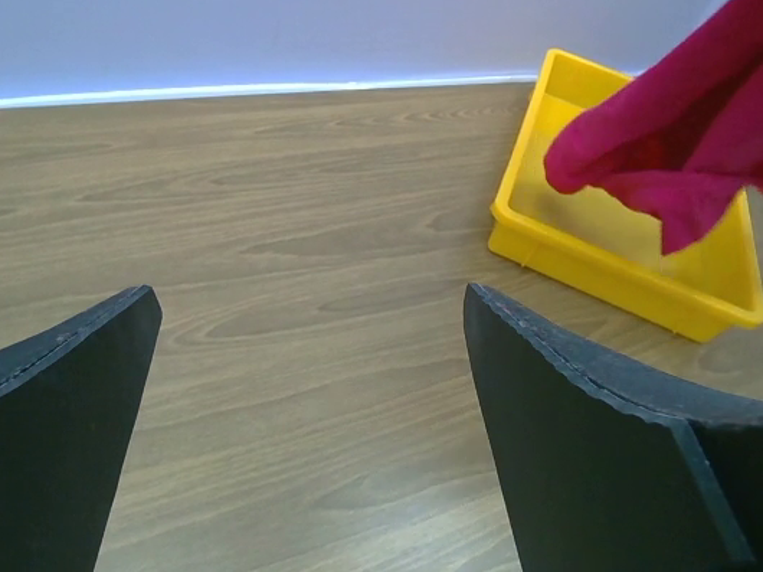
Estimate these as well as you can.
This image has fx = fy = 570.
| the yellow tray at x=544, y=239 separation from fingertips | 15.8 inches |
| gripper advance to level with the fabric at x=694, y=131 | 9.2 inches |
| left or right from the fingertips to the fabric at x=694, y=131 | Right |
